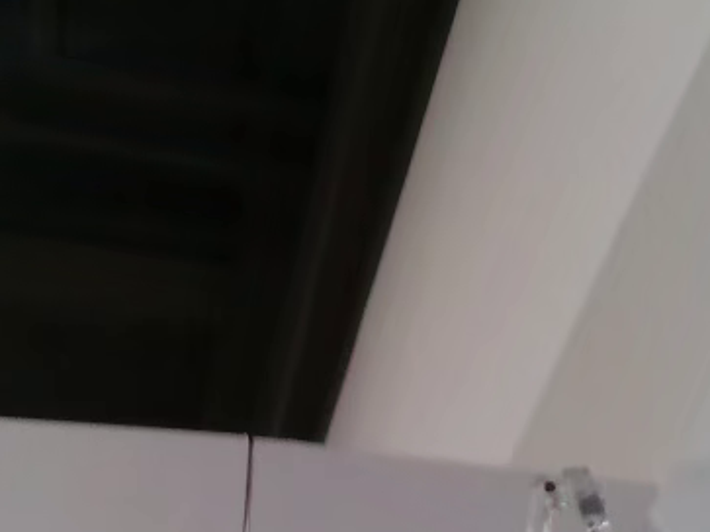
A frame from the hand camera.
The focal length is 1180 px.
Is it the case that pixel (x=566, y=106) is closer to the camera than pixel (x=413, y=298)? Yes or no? Yes
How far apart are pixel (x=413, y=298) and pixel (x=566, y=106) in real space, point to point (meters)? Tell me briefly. I get 0.79 metres.
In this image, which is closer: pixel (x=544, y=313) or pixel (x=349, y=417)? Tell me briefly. Pixel (x=544, y=313), I think.
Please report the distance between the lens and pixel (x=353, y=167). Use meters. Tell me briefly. Maybe 2.45 metres.
